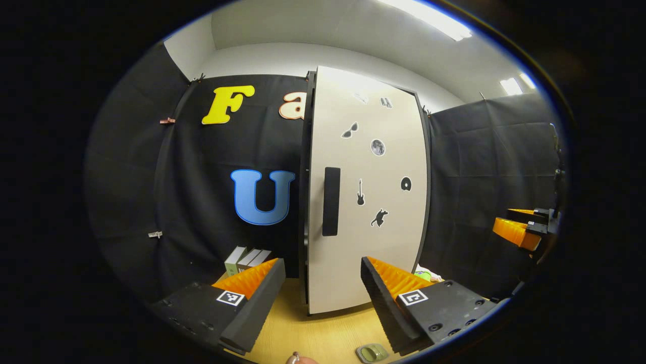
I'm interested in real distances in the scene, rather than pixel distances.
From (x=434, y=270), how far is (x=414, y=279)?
1.365 meters

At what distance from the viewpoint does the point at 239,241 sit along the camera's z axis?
0.714 m

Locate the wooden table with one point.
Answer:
(313,338)

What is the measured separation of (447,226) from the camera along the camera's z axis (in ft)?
2.998

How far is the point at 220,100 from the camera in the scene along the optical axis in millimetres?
673

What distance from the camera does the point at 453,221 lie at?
2.878 ft

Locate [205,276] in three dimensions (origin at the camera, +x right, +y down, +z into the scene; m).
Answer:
(-0.691, 0.619, 0.613)

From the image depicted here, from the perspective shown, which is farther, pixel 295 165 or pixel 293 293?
pixel 295 165

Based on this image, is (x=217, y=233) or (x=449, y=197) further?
(x=449, y=197)

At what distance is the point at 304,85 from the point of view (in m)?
0.867

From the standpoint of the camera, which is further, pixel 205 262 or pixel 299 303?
pixel 205 262

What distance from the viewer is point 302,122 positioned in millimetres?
852

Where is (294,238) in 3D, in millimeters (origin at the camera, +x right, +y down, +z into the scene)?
(-144, 327, 816)

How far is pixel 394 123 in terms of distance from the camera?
391 mm

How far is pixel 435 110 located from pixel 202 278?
2.467m

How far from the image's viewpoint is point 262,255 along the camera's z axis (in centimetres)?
52.2

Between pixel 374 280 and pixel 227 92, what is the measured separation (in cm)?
109.1

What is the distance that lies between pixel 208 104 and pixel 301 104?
56.6 cm
